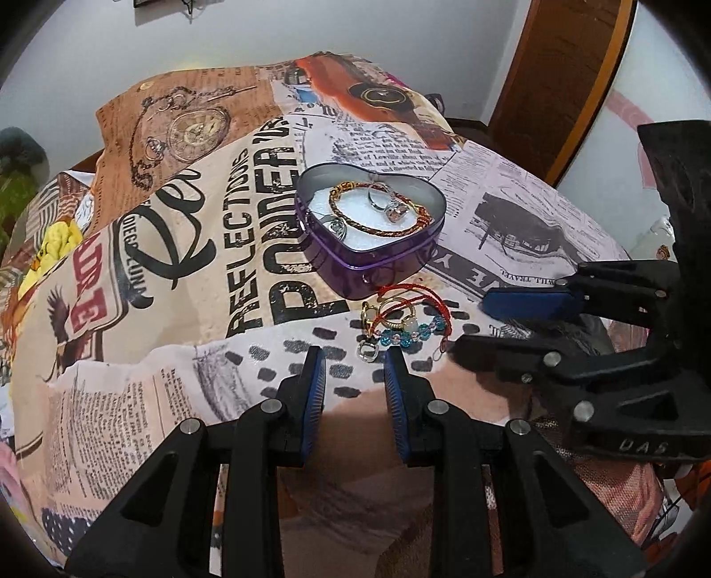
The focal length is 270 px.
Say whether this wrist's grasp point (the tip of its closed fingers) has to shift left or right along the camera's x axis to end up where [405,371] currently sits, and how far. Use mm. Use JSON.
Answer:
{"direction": "right", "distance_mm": 19}

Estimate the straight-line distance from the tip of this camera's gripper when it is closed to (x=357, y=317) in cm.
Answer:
2.3

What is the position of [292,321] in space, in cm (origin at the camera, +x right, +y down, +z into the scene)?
(-3.3, 1.8, 13.6)

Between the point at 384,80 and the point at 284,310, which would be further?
the point at 384,80

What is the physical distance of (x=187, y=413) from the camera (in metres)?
0.10

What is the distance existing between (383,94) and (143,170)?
0.55 m

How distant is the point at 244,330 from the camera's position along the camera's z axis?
13.0 cm

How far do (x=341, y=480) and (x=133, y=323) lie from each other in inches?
6.47

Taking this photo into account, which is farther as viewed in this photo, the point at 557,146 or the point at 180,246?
the point at 557,146

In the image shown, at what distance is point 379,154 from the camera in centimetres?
25.6

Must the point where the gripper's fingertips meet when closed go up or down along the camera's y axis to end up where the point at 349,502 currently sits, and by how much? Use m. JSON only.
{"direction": "down", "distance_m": 0.047}

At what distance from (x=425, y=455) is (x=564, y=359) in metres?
0.06

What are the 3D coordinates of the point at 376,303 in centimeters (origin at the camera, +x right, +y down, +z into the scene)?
(1.1, 0.9, 15.0)

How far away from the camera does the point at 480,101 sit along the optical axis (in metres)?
1.62

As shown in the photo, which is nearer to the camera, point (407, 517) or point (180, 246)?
point (407, 517)

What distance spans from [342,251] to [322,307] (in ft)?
0.11

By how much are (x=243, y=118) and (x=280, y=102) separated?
7.0 centimetres

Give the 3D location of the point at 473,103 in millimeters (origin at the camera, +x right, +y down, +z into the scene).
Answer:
(906, -1413, 1625)

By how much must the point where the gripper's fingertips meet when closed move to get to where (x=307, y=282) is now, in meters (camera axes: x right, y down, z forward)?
(-0.028, -0.037, 0.024)

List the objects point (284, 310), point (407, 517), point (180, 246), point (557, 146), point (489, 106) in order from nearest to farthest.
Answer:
point (407, 517) < point (284, 310) < point (180, 246) < point (557, 146) < point (489, 106)

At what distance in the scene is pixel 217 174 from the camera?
24.2 cm

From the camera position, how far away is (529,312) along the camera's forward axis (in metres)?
0.13

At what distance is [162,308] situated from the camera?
0.16 metres

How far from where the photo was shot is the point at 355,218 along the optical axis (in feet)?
0.54

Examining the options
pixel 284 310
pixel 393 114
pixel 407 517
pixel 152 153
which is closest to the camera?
pixel 407 517

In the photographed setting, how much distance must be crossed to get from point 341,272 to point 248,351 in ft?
0.20

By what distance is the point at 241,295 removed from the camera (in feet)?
0.49
